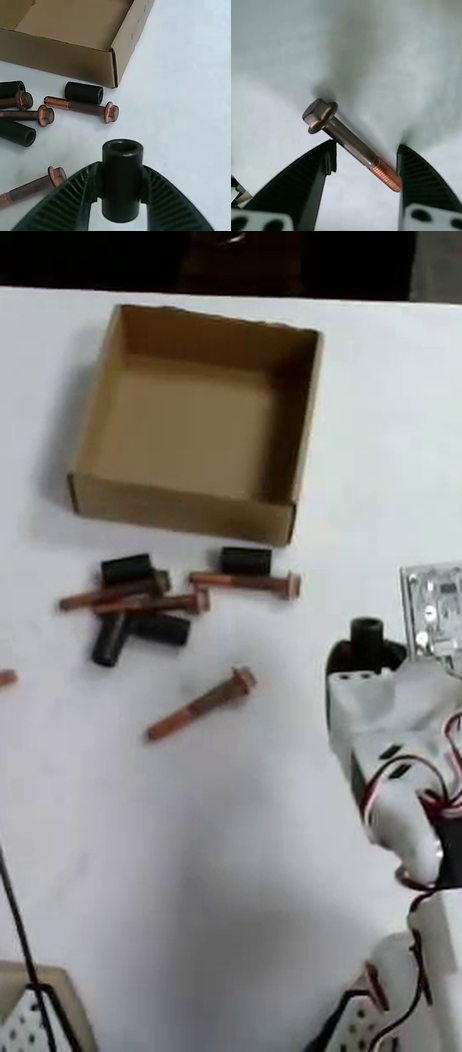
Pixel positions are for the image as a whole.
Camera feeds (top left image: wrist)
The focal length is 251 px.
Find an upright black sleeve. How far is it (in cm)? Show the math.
Position in the image: (122, 154)
Edges: (121, 222), (123, 139)
Size in the image = √((123 - 121)² + (222 - 139)²) = 83 px
Real size ≈ 4.6 cm
Depth = focal length · real size / size in the image = 251 · 4.6 / 83 = 13.9 cm
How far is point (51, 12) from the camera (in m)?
0.312
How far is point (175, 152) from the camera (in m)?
0.225
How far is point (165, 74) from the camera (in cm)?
26.5
